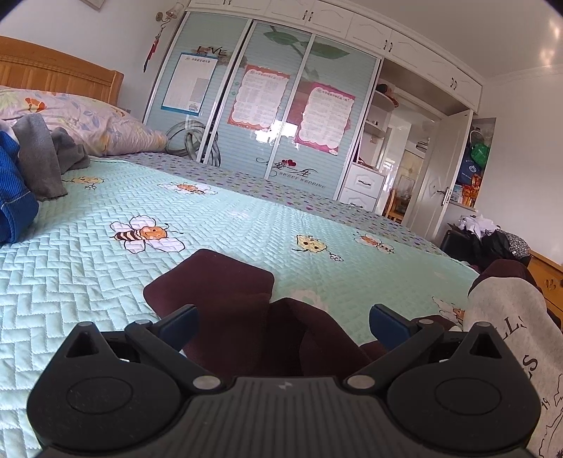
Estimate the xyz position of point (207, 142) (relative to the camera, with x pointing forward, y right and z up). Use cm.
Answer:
(232.8, -73.7, 96.6)

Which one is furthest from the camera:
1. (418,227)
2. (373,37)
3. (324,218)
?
(418,227)

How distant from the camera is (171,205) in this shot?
525 mm

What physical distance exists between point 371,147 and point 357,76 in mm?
900

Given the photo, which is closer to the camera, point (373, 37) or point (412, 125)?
point (373, 37)

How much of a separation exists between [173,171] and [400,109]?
10.169 feet

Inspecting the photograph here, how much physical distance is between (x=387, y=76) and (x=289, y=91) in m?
1.26

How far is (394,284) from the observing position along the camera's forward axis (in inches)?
18.73

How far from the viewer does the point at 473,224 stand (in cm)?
171.4

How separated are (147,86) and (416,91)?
117.35 inches

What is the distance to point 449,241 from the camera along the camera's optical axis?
65.90 inches

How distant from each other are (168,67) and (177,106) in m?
0.46

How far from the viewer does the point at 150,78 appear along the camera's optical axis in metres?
1.93

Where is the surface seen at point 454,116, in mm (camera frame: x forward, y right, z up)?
(2390, 2051, 1521)

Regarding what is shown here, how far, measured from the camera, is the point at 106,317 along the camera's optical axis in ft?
0.60

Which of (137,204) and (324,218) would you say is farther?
(324,218)

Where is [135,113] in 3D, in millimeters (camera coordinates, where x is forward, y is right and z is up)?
(2007, -1415, 1242)

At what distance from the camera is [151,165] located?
100.7 centimetres

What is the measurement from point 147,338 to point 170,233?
0.34 m

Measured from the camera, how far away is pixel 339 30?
6.341 ft

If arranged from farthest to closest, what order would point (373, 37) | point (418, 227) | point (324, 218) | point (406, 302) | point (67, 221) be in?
1. point (418, 227)
2. point (373, 37)
3. point (324, 218)
4. point (406, 302)
5. point (67, 221)

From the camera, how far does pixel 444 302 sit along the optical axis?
1.514 ft
